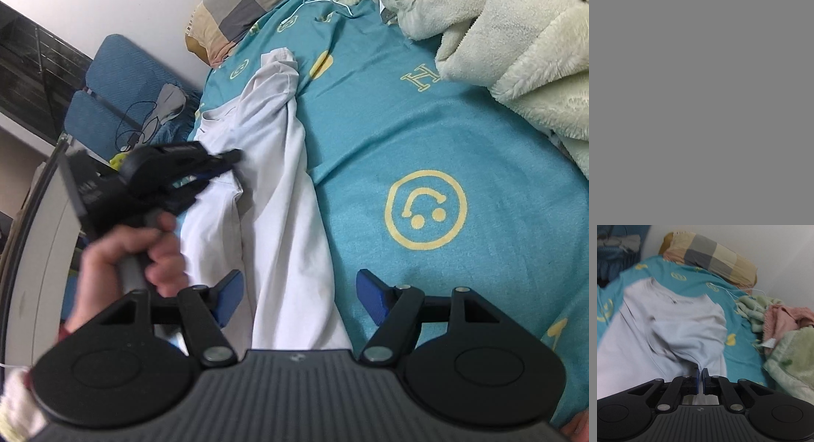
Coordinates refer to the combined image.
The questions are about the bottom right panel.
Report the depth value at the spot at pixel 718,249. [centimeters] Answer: about 73.1 cm
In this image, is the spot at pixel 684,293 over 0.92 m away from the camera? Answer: no
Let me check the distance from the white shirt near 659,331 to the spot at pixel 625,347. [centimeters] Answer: about 6.5 cm
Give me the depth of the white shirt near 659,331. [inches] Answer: about 7.6 in
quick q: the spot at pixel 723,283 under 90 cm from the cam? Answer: yes
